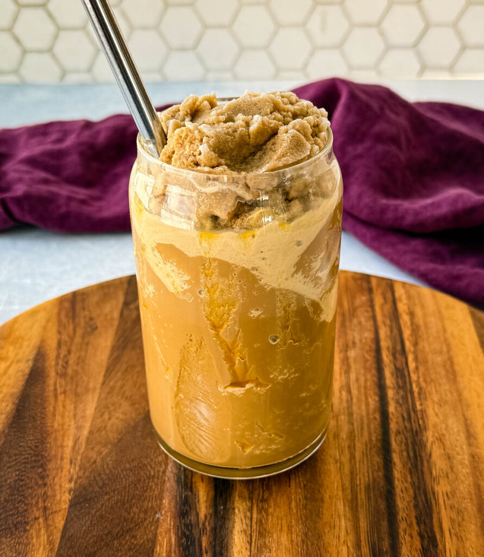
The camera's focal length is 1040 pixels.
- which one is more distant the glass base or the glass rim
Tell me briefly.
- The glass base, by depth.
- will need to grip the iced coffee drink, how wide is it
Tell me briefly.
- Around 0.072 metres across.
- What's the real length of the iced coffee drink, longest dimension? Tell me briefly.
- Best guess, 0.138 metres.
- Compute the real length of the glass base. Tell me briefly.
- Roughly 0.061 metres.
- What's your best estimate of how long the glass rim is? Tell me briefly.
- Roughly 0.063 metres at its longest.
